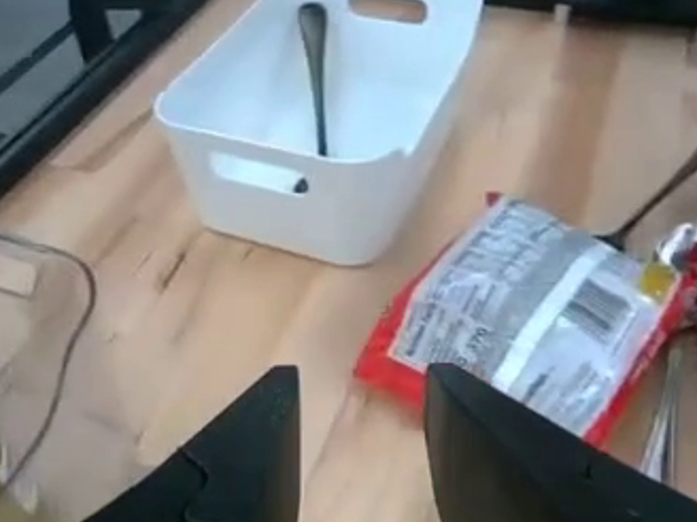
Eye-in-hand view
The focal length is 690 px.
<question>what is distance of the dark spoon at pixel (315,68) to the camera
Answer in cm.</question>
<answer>46.9 centimeters</answer>
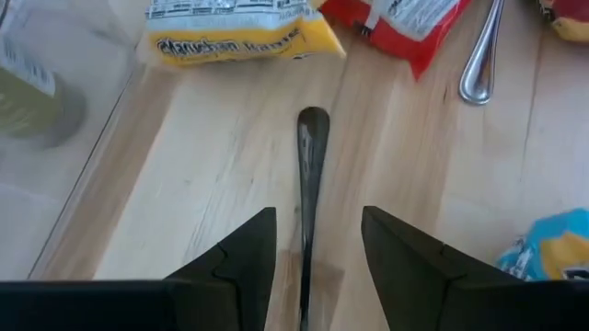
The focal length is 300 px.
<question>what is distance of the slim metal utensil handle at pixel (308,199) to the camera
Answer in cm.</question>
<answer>17.4 centimeters</answer>
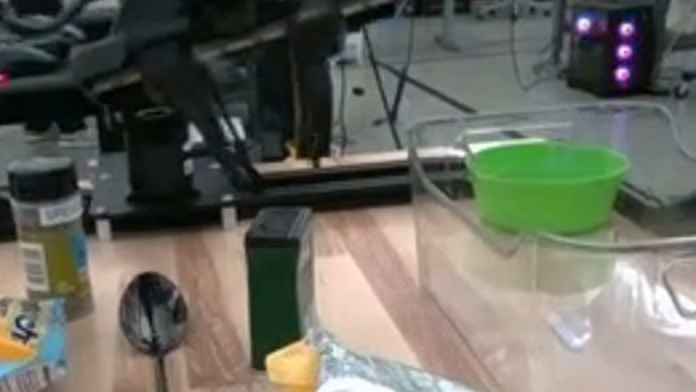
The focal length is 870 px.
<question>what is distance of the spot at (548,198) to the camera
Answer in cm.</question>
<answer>68.5 centimeters</answer>
